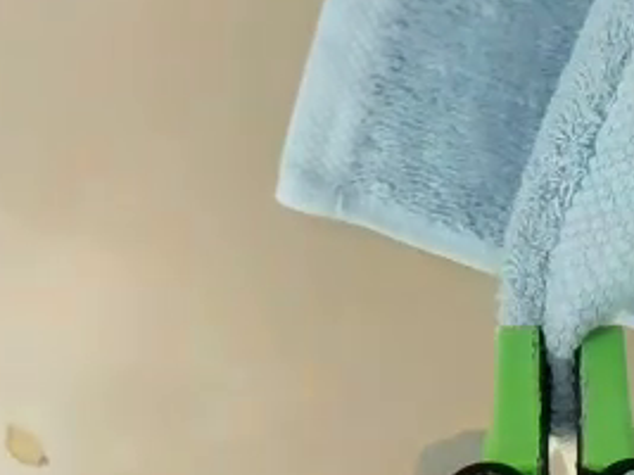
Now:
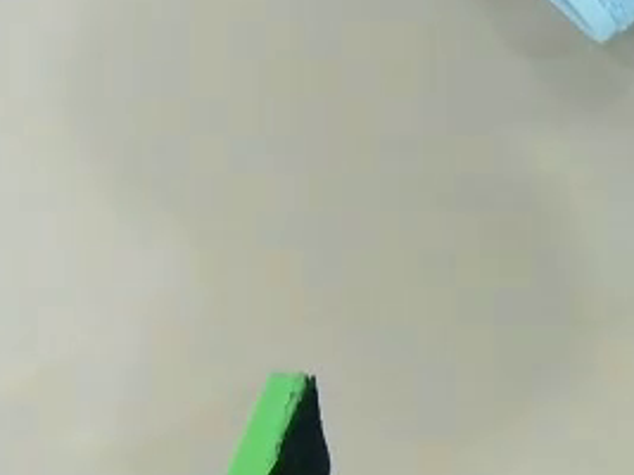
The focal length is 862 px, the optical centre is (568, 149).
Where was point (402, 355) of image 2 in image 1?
out of view
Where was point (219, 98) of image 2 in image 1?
out of view
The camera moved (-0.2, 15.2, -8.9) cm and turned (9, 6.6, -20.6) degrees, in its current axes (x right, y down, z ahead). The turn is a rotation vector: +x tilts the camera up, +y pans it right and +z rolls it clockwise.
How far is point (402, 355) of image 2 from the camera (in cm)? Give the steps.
Same point in image 1: out of view, so can't triangulate
Estimated depth ≈ 30.8 cm
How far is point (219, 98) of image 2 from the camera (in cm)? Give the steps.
Same point in image 1: out of view, so can't triangulate
Estimated depth ≈ 30.3 cm
